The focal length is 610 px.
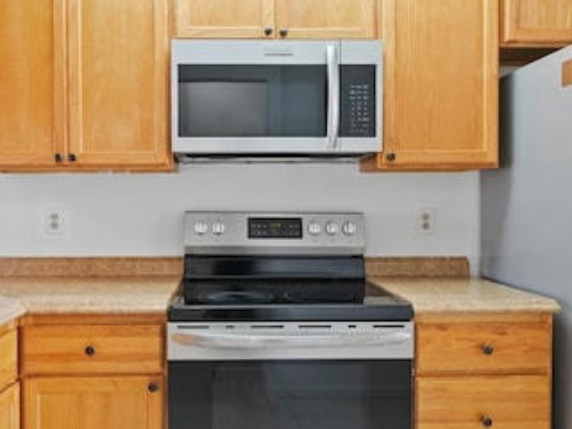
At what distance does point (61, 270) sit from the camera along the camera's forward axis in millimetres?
2478

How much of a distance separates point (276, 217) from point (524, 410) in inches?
44.0

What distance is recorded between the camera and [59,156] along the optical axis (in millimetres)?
2176

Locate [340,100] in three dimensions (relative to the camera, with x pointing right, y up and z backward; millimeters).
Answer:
(189, 403, -2194)

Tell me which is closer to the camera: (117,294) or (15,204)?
(117,294)

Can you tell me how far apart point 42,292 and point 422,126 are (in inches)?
58.6

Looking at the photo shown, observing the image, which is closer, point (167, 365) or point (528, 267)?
point (167, 365)

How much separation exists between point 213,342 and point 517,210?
4.03ft

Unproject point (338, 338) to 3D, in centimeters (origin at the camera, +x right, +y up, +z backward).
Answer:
(16, -38, -193)

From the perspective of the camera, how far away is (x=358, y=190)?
261 centimetres

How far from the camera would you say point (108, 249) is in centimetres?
251

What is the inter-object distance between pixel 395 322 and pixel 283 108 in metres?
0.83

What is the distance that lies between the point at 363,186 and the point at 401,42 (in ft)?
2.02

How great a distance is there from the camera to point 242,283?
2433 millimetres

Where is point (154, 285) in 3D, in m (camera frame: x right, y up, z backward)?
(-0.50, -0.27, -2.28)

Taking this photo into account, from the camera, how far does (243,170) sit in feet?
8.34

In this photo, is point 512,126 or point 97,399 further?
point 512,126

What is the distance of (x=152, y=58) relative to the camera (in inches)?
86.6

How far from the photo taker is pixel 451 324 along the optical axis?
2.00 meters

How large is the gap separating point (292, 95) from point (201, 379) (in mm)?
1018

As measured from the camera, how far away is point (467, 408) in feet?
6.58
